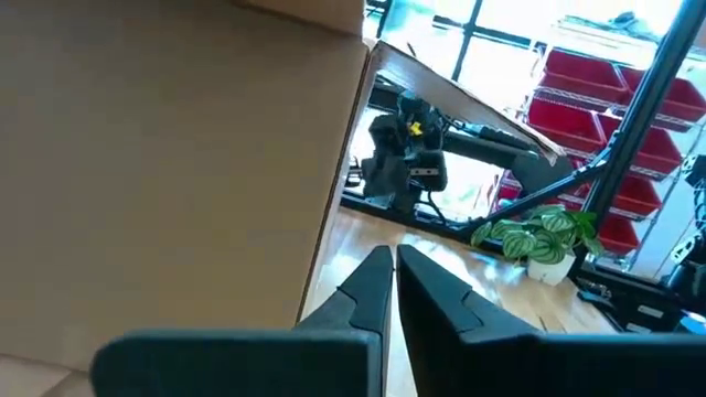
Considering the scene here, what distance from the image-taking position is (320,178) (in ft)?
0.626

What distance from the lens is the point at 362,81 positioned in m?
0.177

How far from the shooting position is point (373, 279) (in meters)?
0.079

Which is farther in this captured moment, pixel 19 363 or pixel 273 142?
pixel 19 363

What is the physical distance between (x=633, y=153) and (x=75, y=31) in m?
0.755

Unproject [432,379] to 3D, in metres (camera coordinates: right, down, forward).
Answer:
(0.014, 0.033, 0.067)

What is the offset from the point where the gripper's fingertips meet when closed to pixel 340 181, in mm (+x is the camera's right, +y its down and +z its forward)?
(-19, -31, 95)

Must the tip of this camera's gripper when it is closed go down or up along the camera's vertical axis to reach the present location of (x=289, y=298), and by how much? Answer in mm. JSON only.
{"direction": "down", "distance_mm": 39}

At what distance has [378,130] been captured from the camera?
0.580 m

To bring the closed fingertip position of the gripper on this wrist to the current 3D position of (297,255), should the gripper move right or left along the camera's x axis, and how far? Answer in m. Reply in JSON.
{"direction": "left", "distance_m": 0.044}

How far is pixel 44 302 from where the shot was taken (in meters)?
0.227

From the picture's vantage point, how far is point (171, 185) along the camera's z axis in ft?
0.650

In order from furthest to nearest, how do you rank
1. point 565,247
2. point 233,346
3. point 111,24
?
point 565,247, point 111,24, point 233,346

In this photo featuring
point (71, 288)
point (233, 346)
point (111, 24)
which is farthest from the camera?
point (71, 288)

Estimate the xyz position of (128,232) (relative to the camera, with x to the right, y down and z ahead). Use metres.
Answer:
(-0.134, 0.018, 0.208)

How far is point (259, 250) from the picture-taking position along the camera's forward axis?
0.207 m

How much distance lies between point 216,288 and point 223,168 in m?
0.076

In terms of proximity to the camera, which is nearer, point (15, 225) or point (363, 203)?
point (15, 225)

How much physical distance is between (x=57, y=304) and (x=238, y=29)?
0.688 ft

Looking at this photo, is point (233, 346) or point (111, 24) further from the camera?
point (111, 24)

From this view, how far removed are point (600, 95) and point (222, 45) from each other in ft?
4.268

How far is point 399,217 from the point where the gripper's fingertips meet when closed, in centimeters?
60.4

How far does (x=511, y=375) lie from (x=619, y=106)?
1372mm

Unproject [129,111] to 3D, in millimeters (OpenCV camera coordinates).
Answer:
(-120, -48, 187)

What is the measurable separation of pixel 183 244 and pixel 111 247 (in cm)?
4.5

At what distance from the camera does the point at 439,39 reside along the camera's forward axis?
134.0 centimetres

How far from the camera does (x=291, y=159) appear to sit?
0.619 feet
